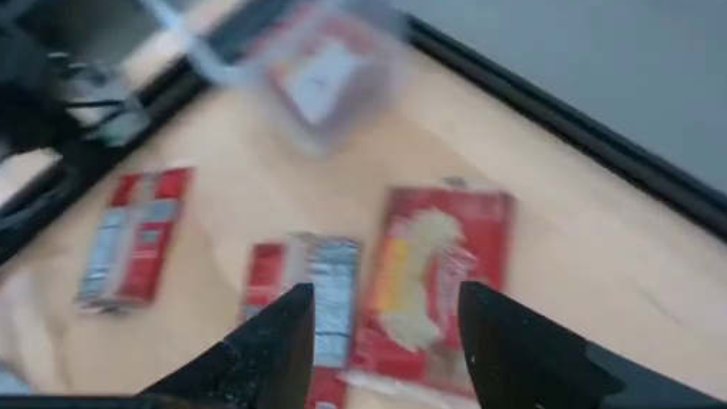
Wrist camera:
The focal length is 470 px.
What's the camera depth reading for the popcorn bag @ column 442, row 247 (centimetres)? 36.8
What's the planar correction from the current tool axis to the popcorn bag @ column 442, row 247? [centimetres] 7.0 right and 9.3 down
